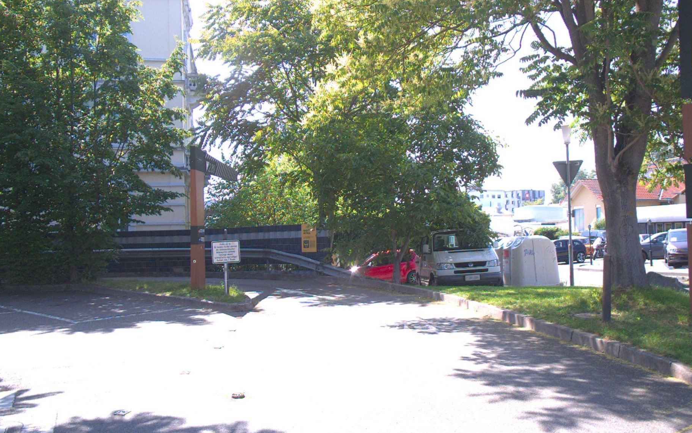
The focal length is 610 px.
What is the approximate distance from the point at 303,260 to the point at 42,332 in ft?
30.6

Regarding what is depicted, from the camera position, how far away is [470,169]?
17399mm

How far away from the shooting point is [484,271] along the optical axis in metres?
15.9

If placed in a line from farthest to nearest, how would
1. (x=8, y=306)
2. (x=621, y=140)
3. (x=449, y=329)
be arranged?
(x=8, y=306) > (x=621, y=140) > (x=449, y=329)

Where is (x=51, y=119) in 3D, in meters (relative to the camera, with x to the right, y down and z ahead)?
(-8.04, -2.51, 16.68)

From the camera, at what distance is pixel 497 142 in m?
18.8

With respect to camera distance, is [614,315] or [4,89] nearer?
[614,315]

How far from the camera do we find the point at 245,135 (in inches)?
802

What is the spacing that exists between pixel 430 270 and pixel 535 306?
25.0ft

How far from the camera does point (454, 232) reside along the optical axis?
1741 centimetres

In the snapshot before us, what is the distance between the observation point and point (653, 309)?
28.6 ft

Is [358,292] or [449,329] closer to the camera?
[449,329]

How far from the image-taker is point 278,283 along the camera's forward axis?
1790cm

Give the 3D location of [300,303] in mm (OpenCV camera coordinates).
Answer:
(-1000, 1809, 13359)

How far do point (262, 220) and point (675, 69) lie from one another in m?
19.3

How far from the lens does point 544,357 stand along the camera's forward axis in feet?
22.8

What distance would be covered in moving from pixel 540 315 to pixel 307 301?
19.7 ft

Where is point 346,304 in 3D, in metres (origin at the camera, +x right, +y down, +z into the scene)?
(0.01, 1.76, 12.74)

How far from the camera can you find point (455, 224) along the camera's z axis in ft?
55.0

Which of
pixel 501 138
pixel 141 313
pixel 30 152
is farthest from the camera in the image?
pixel 501 138

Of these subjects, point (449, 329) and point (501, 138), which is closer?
point (449, 329)

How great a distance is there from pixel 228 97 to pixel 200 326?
9.74m

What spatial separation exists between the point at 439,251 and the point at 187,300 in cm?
715
